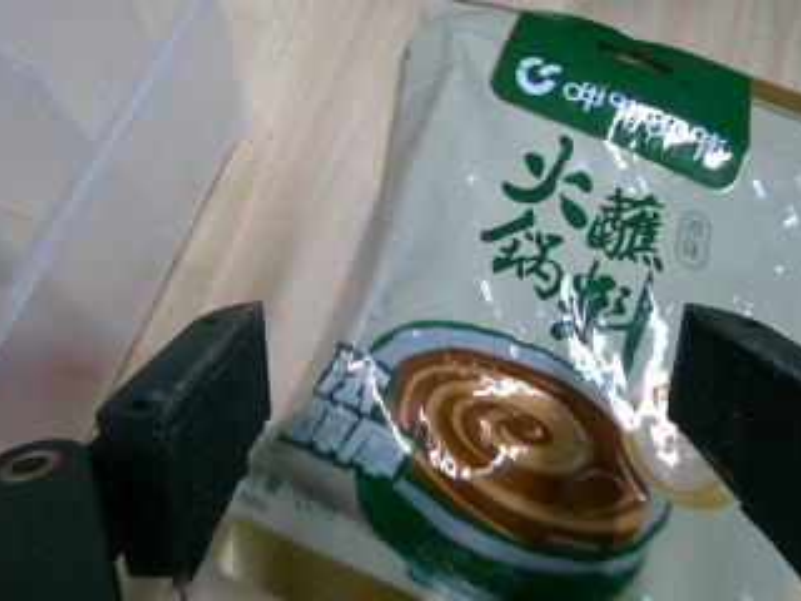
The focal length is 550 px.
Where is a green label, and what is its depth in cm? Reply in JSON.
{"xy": [624, 88], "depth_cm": 15.1}
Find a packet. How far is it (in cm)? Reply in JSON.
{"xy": [479, 469], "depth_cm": 10.7}
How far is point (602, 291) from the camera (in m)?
0.134
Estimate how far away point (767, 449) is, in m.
0.074
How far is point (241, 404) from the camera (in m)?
0.081
